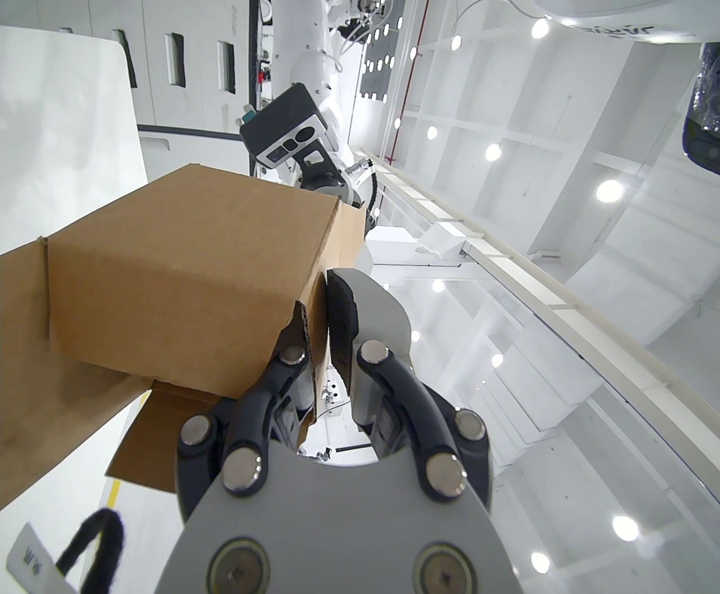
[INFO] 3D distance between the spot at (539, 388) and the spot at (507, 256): 2176 mm
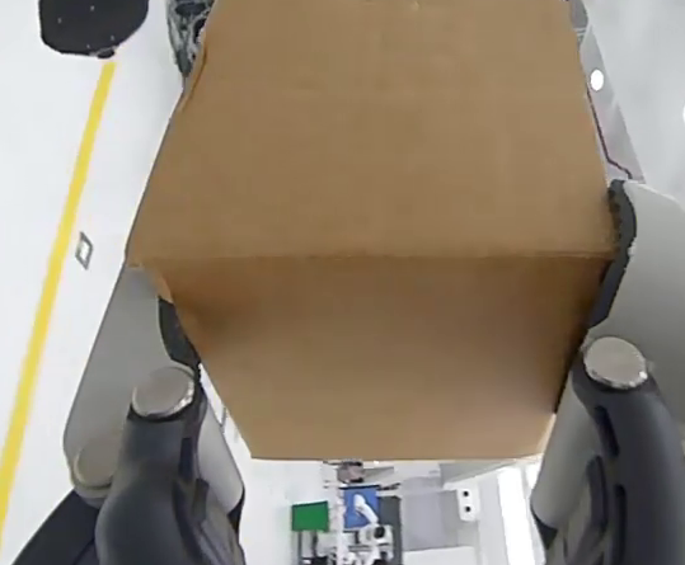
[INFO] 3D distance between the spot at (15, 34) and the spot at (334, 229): 2375 mm
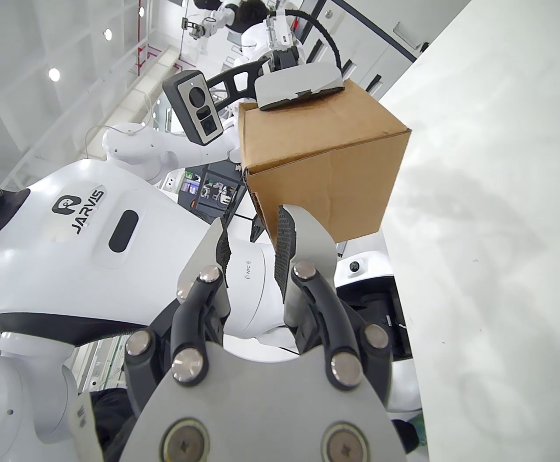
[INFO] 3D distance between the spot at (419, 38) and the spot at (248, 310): 1003 mm
